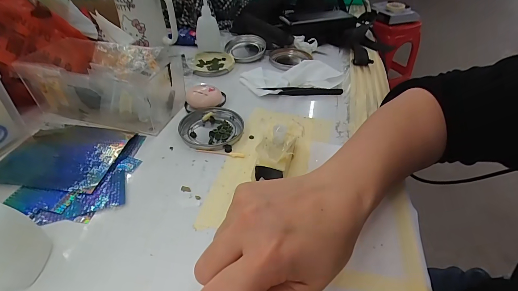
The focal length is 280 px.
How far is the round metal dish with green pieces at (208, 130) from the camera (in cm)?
35.5
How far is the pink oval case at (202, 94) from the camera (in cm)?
39.0
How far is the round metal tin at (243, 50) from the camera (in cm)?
53.2
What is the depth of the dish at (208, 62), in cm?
49.1
